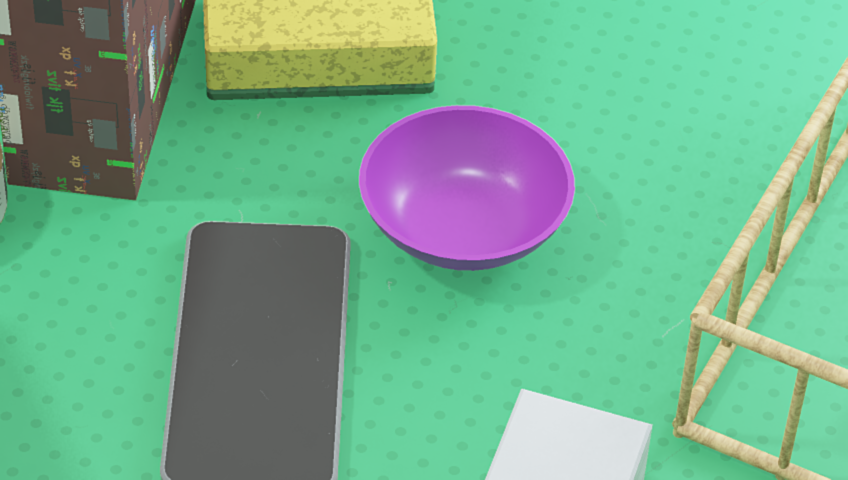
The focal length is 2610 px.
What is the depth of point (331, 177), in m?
1.218
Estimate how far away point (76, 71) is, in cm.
114.7
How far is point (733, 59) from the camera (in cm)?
128.3
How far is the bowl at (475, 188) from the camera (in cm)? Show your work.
Actual size ≈ 9.7 cm
Edge pixels: (360, 188), (574, 188)
Size in the image = 574 - 360 = 214 px
Depth = focal length * actual size / size in the image = 2610 * 9.7 / 214 = 118.3 cm
